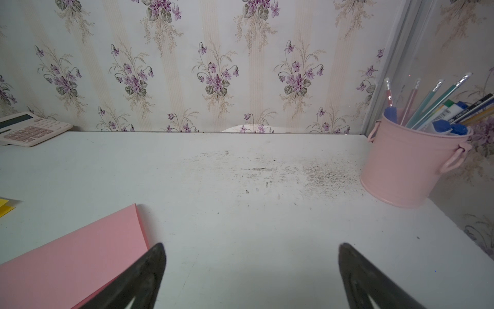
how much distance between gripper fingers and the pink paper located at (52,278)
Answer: approx. 256 millimeters
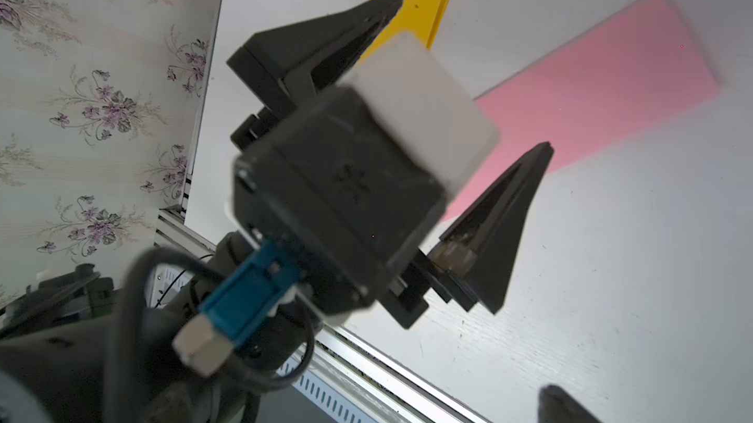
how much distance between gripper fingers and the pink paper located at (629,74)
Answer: approx. 398 millimeters
